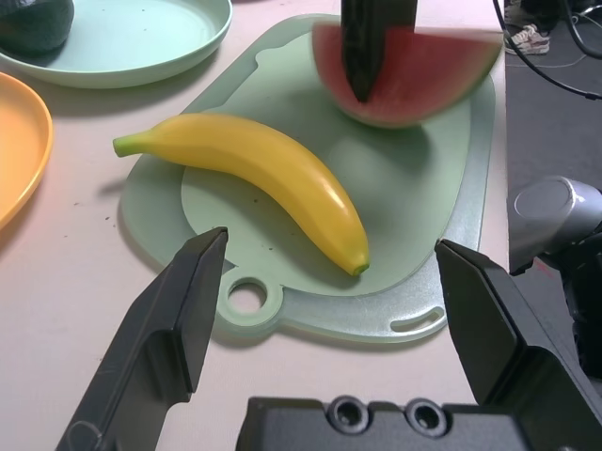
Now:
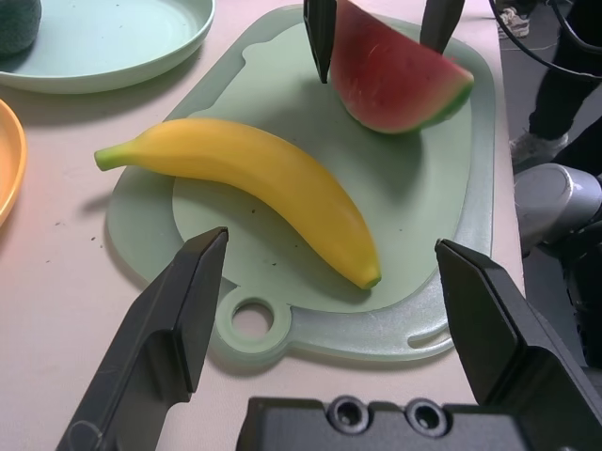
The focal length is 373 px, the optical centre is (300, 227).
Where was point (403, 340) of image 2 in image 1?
[386, 324]
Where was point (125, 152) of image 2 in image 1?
[141, 141]
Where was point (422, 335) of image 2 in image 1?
[405, 321]
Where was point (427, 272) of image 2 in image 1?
[414, 263]
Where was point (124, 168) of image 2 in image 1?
[140, 156]
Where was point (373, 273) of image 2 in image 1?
[362, 260]
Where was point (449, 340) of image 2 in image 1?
[431, 327]
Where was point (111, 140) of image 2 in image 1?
[129, 131]
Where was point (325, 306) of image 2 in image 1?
[316, 289]
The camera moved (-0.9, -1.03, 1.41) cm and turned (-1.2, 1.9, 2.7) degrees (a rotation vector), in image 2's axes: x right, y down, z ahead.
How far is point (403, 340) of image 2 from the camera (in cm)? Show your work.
Same point in image 1: (386, 324)
Lens distortion: small
With the camera's turn undone = (386, 324) rotated by (1.2, -1.9, -2.7) degrees = (377, 311)
Shift in y = 311 - 340 = -29 px
Pixels from centre = 311 - 227 = 84 px
Depth = (focal length · move down - pixels from centre · move ahead) / shift = (373 · (-1.03) - 84 · 1.41) / (-29) = (-384.19 - 118.44) / (-29) = -502.63 / (-29) = 17.3 cm
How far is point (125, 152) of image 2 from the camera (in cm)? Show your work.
Same point in image 1: (141, 141)
Lens distortion: small
With the camera's turn undone = (141, 141) rotated by (1.2, -1.9, -2.7) degrees = (121, 139)
Shift in y = 139 - 152 = -13 px
Pixels from centre = 139 - 227 = -88 px
Depth = (focal length · move down - pixels from centre · move ahead) / shift = (373 · (-1.03) - (-88) · 1.41) / (-13) = (-384.19 - (-124.08)) / (-13) = -260.11 / (-13) = 20.0 cm
